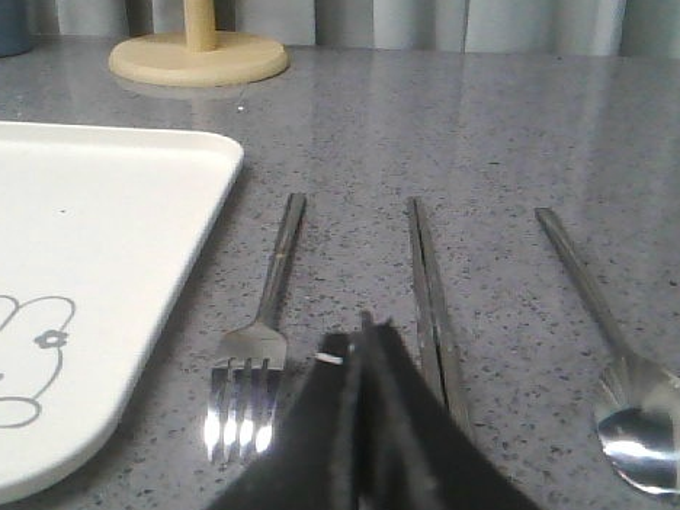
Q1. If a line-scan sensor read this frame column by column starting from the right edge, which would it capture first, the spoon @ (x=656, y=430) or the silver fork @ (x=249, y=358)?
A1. the spoon

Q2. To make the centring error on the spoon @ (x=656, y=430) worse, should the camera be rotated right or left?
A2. left

